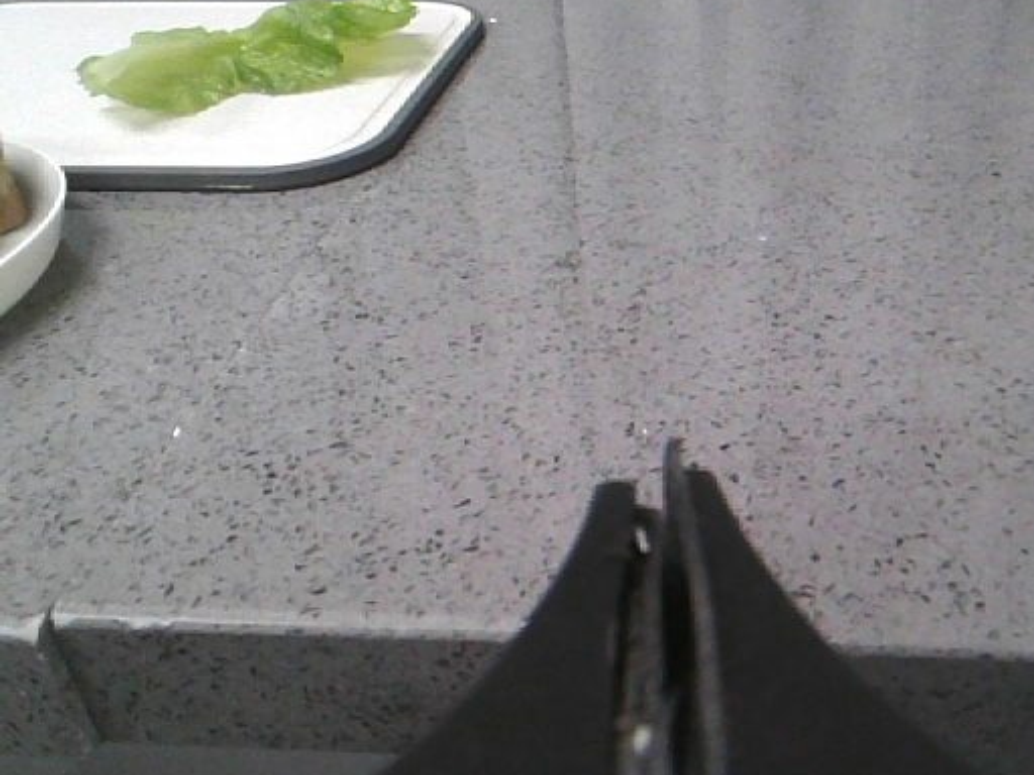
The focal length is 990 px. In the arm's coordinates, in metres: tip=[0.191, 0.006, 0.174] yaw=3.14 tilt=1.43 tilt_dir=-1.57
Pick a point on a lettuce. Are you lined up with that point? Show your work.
Lettuce: at (253, 47)
Where the gripper would land if lowered vertically: below the picture
Gap right in the picture ≈ -0.180 m
Gap up in the picture ≈ 0.361 m
Picture right, in the arm's axes = (cos(yaw), sin(yaw)) = (cos(3.14), sin(3.14)) = (-1.000, 0.002)
Picture up, in the arm's axes = (-sin(yaw), cos(yaw)) = (-0.002, -1.000)
Move = gap right × picture right + gap up × picture up = -0.180 × (-1.000, 0.002) + 0.361 × (-0.002, -1.000) = (0.179, -0.361) m
New position = tip + move = (0.191, 0.006) + (0.179, -0.361) = (0.370, -0.355) m
Length of the move = √(0.179² + (-0.361)²) = 0.403 m
Lined up (within 0.02 m)? 0.403 ≥ 0.02, so no
